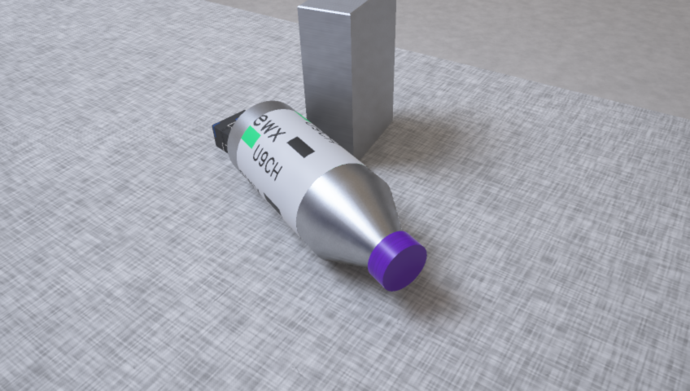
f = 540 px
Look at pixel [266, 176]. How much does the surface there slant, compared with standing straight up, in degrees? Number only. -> 23
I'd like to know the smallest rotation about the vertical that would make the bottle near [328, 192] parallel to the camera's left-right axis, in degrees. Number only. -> 55
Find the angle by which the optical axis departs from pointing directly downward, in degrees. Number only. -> 51
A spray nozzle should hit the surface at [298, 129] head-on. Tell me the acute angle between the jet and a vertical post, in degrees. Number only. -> 8
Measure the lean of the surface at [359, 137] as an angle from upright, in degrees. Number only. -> 0
